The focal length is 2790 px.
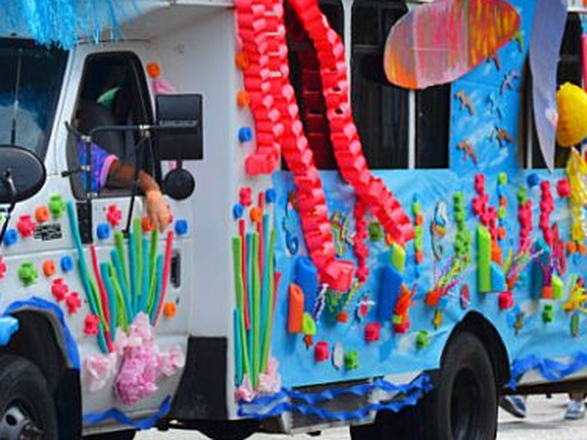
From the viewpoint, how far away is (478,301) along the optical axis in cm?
1537

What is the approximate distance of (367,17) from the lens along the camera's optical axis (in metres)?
14.2

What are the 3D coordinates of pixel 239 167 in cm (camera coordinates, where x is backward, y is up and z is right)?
(-1304, 24, -25)

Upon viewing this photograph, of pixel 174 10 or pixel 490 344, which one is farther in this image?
pixel 490 344

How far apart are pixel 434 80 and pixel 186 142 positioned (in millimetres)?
2910

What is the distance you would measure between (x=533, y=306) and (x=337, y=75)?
279 cm

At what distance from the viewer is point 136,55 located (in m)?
12.7

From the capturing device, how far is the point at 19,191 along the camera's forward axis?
436 inches

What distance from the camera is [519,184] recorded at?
624 inches

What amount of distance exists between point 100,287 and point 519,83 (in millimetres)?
4314

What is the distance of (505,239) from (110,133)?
3910 millimetres

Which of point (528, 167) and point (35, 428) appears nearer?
point (35, 428)

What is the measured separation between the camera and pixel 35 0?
11863 mm

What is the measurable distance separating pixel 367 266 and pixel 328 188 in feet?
1.84

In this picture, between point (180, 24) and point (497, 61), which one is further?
point (497, 61)

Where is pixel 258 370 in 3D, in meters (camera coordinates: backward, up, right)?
(-13.23, -0.71, -0.17)

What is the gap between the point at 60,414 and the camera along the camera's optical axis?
12.1 meters

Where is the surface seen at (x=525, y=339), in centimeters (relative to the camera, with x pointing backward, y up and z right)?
(-1593, -68, 132)

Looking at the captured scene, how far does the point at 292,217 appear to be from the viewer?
13.6 m

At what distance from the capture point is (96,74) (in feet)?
40.5

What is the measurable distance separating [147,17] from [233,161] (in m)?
0.81
